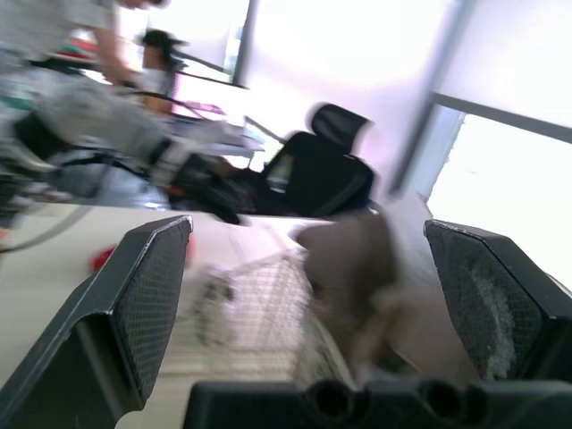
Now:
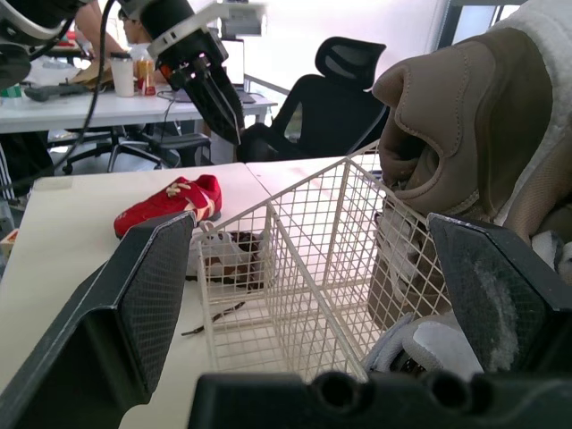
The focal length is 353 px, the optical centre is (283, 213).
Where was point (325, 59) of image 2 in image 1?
[316, 121]
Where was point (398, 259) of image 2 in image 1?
[308, 347]
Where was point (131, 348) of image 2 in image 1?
on the gripper
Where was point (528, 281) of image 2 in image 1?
on the gripper
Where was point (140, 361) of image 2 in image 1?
on the gripper
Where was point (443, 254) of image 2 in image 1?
on the gripper
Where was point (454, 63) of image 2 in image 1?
[344, 237]
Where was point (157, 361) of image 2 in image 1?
on the gripper
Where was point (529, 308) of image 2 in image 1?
on the gripper
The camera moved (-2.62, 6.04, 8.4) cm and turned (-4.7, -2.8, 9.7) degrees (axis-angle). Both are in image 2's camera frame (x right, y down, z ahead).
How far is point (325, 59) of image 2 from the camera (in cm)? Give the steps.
Match in image 1: (316, 121)
Lens distortion: small
Without the rotation = (316, 121) rotated by (4.7, 2.8, -9.7) degrees = (315, 83)
Disparity in y = 83 - 59 = 24 px
Pixels from centre = 83 - 213 = -130 px
Depth = (focal length · move down - pixels from centre · move ahead) / disparity = (353 · 6.04 - (-130) · 8.4) / 24 = (2132.12 - (-1092)) / 24 = 3224.12 / 24 = 134.3 cm
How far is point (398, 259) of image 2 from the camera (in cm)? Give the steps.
Match in image 1: (308, 347)
Lens distortion: small
Without the rotation = (308, 347) rotated by (4.7, 2.8, -9.7) degrees = (344, 308)
Disparity in x = 344 - 398 = -54 px
Pixels from centre = 344 - 283 = 61 px
Depth = (focal length · move right - pixels from centre · move ahead) / disparity = (353 · (-2.62) - 61 · 8.4) / (-54) = (-924.86 - 512.4) / (-54) = -1437.26 / (-54) = 26.6 cm
